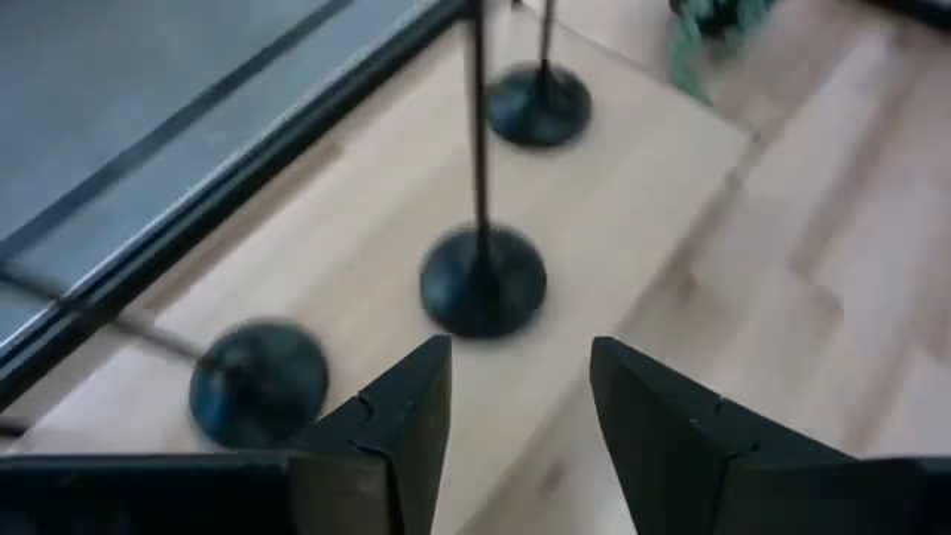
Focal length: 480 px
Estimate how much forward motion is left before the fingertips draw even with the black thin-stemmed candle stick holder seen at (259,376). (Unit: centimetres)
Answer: Around 10.3 cm.
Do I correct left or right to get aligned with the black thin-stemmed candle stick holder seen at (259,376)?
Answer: Left.
